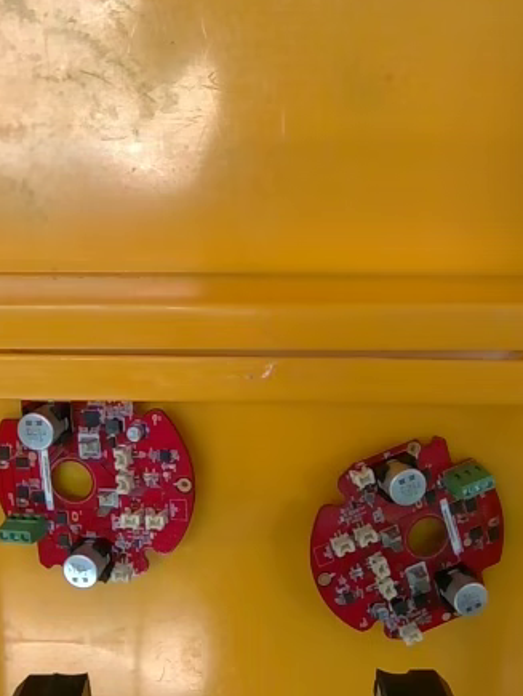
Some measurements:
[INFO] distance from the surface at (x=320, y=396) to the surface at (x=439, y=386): 3.9 cm.
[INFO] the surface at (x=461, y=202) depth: 26.1 cm.
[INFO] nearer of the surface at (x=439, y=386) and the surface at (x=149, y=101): The surface at (x=439, y=386).
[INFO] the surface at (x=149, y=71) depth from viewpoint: 24.6 cm.
